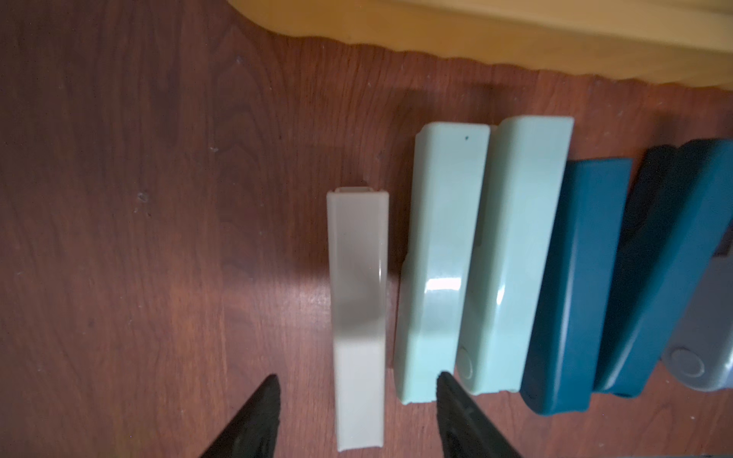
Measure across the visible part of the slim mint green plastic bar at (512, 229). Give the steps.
Actual size ≈ 13.3 cm
Opposite edges: (482, 392), (534, 116)
Apparent size = √((534 − 482)² + (392 − 116)²) = 281 px
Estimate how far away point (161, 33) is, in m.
0.122
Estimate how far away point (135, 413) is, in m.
0.159
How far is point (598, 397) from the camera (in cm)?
18.6
